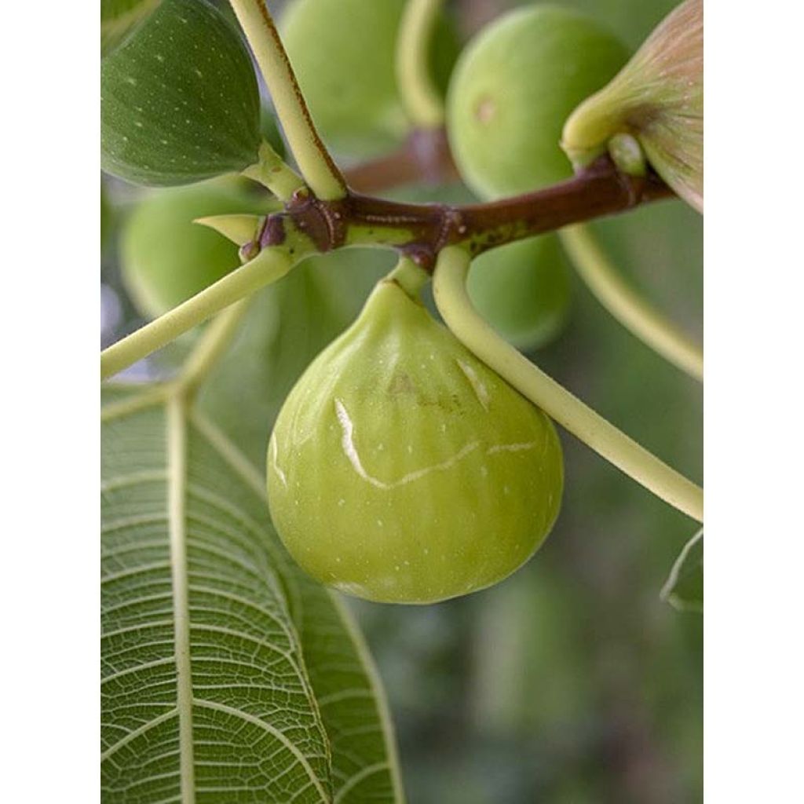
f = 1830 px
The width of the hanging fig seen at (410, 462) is 4.5 centimeters.
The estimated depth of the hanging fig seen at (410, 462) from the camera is 28.0 centimeters.
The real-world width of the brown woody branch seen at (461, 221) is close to 0.8 centimeters.
